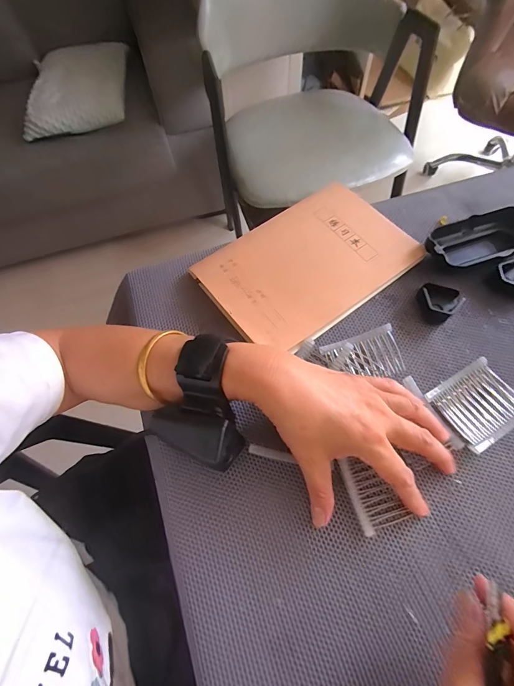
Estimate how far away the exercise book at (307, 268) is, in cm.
35.1
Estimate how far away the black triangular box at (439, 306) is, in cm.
33.1
